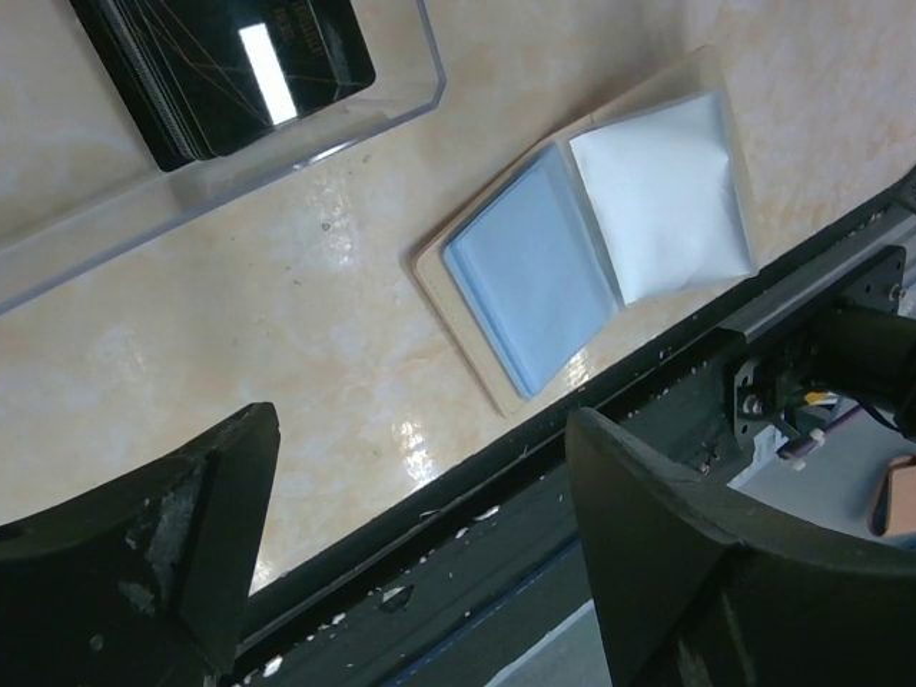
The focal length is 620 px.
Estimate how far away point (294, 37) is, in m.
0.167
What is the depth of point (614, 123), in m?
0.277
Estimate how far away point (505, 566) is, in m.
0.344
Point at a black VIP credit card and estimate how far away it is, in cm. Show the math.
Location: (226, 67)
Opposite edges: (116, 85), (369, 85)
Apparent span = 369 - 116 = 253 px
True span ≈ 7.2 cm
Distance from the camera = focal length * true span / apparent span = 620 * 7.2 / 253 = 17.6 cm
